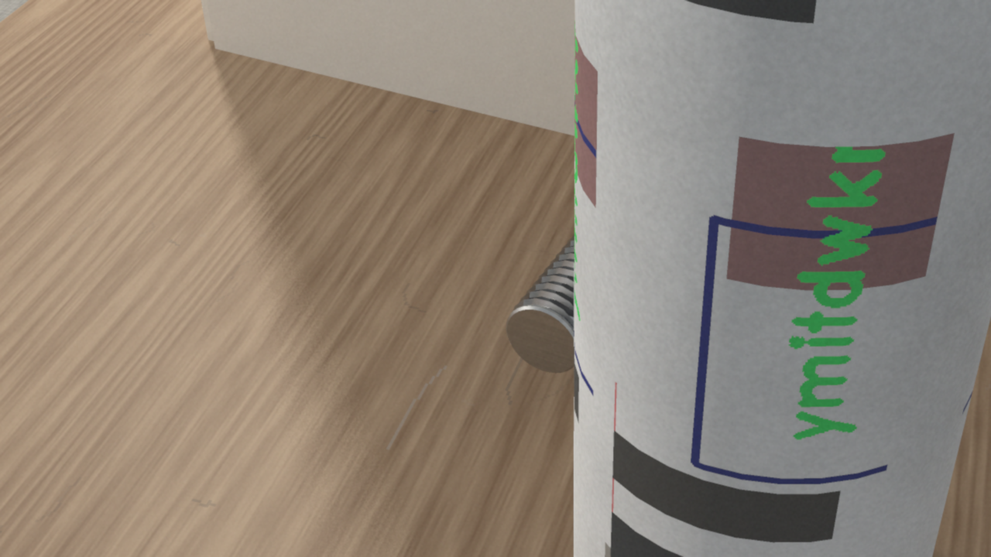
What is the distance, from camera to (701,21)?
0.133 m

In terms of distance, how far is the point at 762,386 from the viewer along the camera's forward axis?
6.16 inches

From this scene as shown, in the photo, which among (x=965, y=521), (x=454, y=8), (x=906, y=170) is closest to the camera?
(x=906, y=170)

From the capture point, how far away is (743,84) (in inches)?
5.29

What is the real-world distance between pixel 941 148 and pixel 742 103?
0.068 feet

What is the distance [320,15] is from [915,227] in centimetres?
24.7

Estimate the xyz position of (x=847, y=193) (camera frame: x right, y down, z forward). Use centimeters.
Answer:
(3.6, -0.9, 13.9)

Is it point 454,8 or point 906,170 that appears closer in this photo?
point 906,170

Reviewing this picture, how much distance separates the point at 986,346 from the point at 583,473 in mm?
124

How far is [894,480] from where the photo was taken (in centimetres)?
16.9

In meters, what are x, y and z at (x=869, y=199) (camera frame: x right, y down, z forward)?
(0.038, -0.008, 0.140)

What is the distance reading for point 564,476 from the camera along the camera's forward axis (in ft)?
0.833

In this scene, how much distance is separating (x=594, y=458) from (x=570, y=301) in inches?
2.84

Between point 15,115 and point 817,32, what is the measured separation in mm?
284

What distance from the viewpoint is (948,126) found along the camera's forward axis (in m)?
0.136

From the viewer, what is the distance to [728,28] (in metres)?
0.132

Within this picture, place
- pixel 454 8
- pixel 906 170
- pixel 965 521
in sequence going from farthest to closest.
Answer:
1. pixel 454 8
2. pixel 965 521
3. pixel 906 170

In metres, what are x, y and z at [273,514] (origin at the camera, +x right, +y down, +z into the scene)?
(-0.040, 0.043, 0.249)

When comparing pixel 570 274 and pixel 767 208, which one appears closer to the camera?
pixel 767 208

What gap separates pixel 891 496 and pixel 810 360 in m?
0.029

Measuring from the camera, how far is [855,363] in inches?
6.05

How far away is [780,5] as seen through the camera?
128 mm
